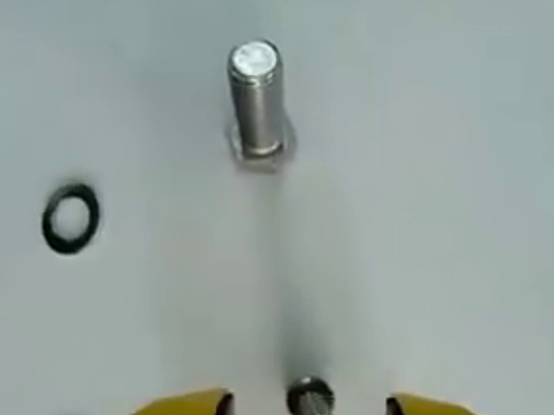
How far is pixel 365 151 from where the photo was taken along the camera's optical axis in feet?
0.645

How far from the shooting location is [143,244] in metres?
0.185

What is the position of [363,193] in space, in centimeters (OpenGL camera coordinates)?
(4.1, 0.6, -19.0)

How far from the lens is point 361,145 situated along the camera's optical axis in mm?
198

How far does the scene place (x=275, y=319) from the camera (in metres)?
0.174

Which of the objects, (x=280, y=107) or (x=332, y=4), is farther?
(x=332, y=4)

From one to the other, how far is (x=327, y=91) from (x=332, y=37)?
38 mm

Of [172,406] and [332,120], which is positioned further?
[332,120]

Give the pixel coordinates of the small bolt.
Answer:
(315, 408)

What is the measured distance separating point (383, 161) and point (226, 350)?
0.379ft

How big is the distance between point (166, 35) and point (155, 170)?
0.087 m

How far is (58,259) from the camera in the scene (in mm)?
184

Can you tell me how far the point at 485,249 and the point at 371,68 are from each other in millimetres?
113

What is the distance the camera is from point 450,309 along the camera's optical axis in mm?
173

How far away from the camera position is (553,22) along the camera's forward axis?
0.747 feet

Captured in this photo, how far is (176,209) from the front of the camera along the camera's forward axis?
0.623ft

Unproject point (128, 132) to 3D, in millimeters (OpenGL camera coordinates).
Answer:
(-78, 40, -203)

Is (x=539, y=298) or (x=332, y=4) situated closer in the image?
(x=539, y=298)
